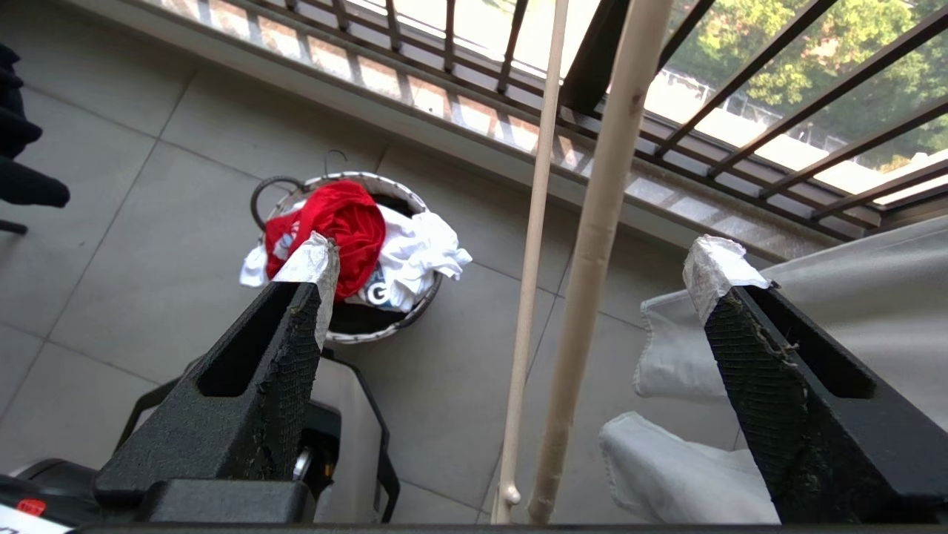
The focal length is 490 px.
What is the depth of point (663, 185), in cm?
102.8
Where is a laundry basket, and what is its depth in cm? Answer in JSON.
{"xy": [393, 195], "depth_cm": 104.3}
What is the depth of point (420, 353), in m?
1.273
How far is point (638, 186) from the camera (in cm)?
103.2
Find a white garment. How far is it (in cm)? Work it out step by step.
Location: (423, 253)
Opposite edges: (406, 311), (429, 212)
Apparent size = sqrt((429 - 406)^2 + (311 - 212)^2) = 102 px
Actual size: about 20.3 cm
Depth = focal length * actual size / apparent size = 490 * 20.3 / 102 = 97.5 cm
